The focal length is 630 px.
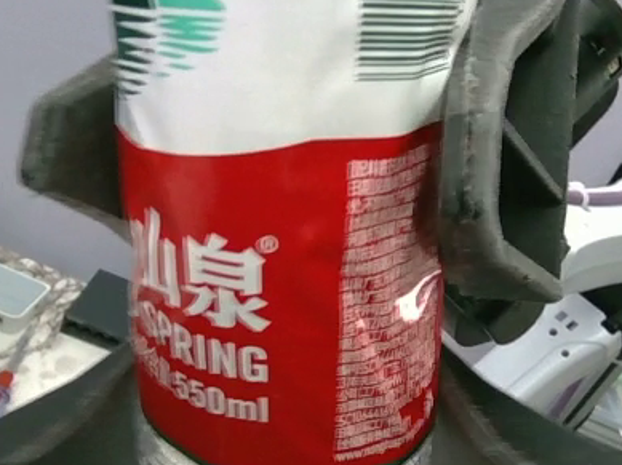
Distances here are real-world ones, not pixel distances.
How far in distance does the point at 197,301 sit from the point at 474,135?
4.3cm

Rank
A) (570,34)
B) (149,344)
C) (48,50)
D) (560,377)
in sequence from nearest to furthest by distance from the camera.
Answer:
(149,344) < (570,34) < (560,377) < (48,50)

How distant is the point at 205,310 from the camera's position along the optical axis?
0.289 feet

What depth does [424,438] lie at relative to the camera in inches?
4.07

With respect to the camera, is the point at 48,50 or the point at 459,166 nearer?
the point at 459,166

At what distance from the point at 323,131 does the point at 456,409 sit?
0.05 metres

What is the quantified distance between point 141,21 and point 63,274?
75.5 cm

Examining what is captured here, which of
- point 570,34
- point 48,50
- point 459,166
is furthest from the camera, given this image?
point 48,50

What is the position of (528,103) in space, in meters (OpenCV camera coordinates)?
(0.049, -0.029, 0.142)

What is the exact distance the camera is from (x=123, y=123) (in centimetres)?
8.5

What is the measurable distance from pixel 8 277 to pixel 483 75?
67.5 cm

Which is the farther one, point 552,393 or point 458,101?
point 552,393

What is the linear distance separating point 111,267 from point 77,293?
59mm

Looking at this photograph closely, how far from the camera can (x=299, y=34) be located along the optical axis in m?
0.07

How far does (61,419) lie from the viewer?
9.0 cm

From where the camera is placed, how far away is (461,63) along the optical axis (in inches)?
3.52

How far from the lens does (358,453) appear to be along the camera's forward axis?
0.10 metres

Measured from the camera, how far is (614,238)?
36.8 centimetres

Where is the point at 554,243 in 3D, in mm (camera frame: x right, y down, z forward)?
(53, 3, 135)

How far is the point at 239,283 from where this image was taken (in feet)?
0.28

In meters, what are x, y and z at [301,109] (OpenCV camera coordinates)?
(-0.001, -0.015, 0.076)

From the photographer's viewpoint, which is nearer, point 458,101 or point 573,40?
point 458,101
